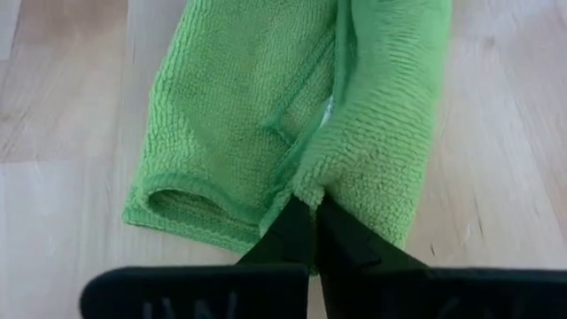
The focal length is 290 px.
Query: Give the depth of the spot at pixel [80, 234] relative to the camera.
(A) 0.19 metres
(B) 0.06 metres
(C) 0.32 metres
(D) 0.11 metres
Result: (D)
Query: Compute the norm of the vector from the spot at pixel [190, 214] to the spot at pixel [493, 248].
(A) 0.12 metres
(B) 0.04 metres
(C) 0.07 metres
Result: (A)
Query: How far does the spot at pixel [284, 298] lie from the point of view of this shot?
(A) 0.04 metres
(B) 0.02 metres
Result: (A)
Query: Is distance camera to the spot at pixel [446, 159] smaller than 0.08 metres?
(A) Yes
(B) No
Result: (B)
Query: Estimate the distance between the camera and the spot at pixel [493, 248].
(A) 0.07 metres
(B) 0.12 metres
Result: (B)
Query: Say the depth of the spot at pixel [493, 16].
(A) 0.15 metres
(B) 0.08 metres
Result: (A)
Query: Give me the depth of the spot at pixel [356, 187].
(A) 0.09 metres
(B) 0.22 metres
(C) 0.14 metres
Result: (A)
